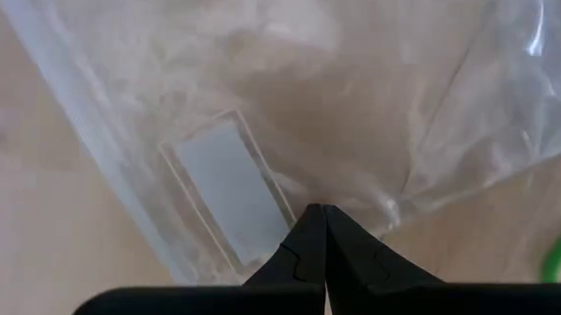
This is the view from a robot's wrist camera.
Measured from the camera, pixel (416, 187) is 10.0 cm away.
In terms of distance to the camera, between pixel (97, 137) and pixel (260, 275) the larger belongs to pixel (97, 137).
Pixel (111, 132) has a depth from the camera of 9.3 cm.
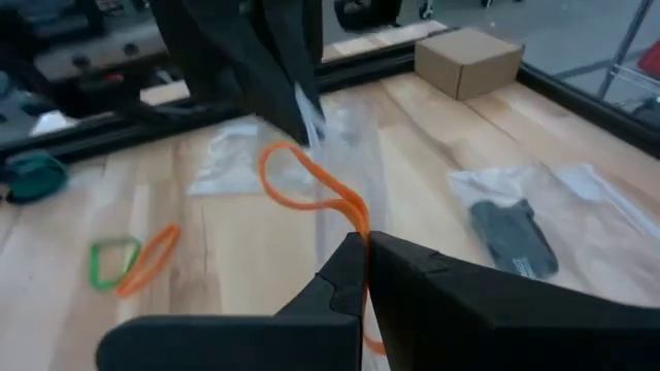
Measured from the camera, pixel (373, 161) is 39.0 cm away.
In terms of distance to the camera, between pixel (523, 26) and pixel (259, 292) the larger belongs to pixel (523, 26).
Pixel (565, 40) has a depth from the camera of 210.3 cm.
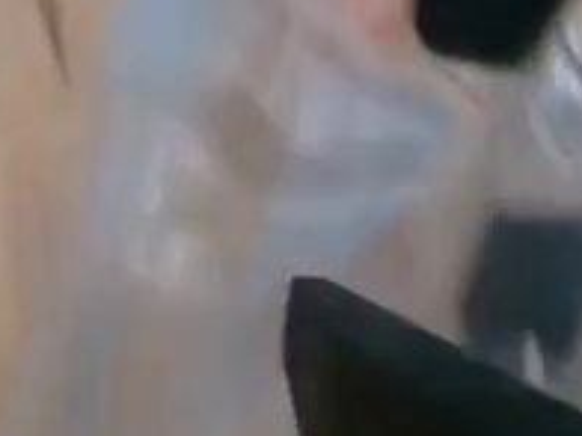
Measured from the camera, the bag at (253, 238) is 28.4 cm away.
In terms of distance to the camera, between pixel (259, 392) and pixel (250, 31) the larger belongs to pixel (250, 31).
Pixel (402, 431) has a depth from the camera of 8.3 cm.
